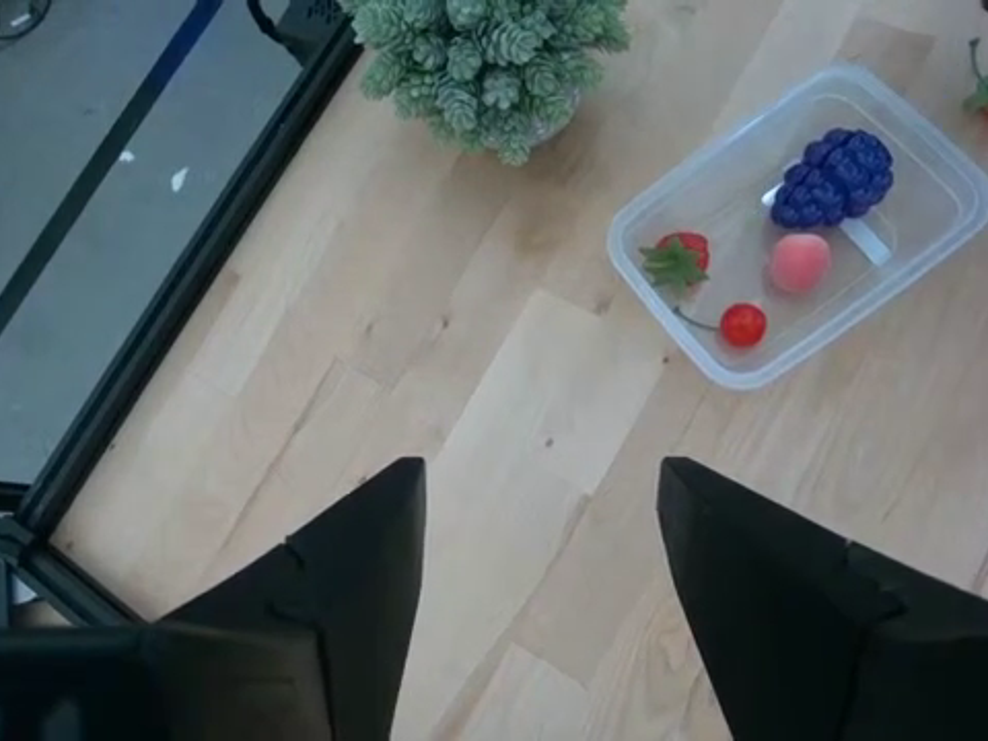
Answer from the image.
The red cherry at <742, 326> sits on which side of the fingers, left or right?
[a] left
[b] right
[b] right
What depth would a depth sensor at the camera report for the red cherry at <742, 326>?
[a] 24 cm
[b] 37 cm
[b] 37 cm
How far are the tips of the gripper jaws from the small strawberry at <676, 260>?
[a] 44 cm
[b] 30 cm
[b] 30 cm
